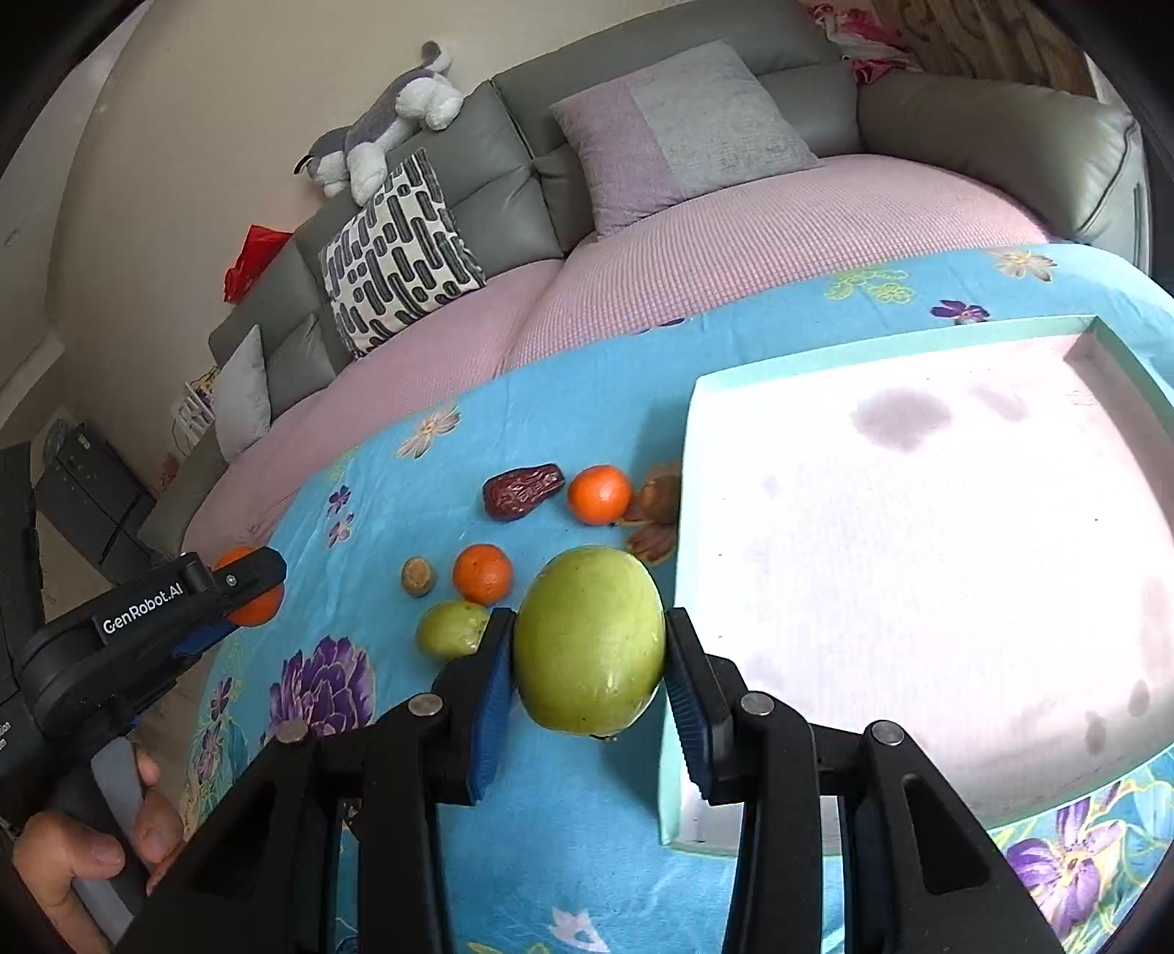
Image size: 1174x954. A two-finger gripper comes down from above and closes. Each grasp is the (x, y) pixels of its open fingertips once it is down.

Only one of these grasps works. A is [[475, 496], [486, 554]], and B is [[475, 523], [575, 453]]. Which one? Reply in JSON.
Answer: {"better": "B", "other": "misses"}

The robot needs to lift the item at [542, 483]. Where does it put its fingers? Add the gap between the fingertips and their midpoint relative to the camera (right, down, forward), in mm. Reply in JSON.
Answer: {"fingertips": [[508, 539], [531, 462]], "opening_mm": 67, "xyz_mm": [-42, -5, 294]}

